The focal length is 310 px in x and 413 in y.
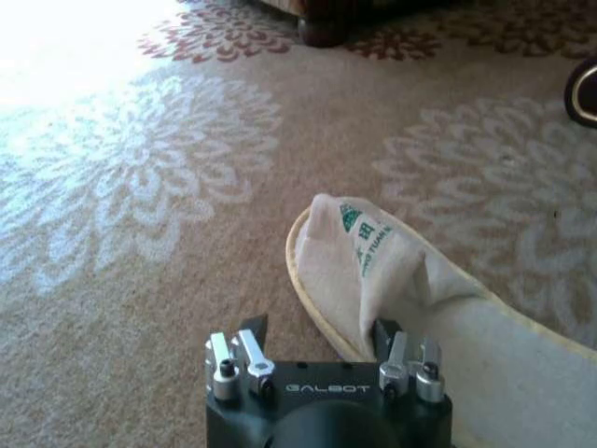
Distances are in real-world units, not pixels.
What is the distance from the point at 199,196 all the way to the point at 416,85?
370 mm

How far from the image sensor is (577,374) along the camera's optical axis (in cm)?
18.1

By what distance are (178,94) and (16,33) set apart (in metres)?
0.817

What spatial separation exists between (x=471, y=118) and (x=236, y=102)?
354mm

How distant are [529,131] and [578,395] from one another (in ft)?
0.964

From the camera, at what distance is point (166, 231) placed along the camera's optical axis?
303 millimetres

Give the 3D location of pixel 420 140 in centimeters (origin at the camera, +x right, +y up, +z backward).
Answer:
(14.9, 8.3, -38.4)

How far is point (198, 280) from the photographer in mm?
260

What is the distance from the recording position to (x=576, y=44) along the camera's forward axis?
0.572 m

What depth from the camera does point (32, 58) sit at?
0.747m

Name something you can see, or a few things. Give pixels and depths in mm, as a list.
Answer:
- slipper (373, 266): 210 mm

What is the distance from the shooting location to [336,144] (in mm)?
390

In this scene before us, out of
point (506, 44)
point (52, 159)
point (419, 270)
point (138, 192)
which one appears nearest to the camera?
point (419, 270)

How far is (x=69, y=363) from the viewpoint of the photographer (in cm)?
21.8

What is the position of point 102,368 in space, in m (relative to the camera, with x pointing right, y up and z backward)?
(-0.142, -0.075, -0.214)

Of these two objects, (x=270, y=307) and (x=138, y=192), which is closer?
(x=270, y=307)

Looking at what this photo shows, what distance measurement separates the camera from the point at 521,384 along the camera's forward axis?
183 millimetres

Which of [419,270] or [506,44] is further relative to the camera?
[506,44]
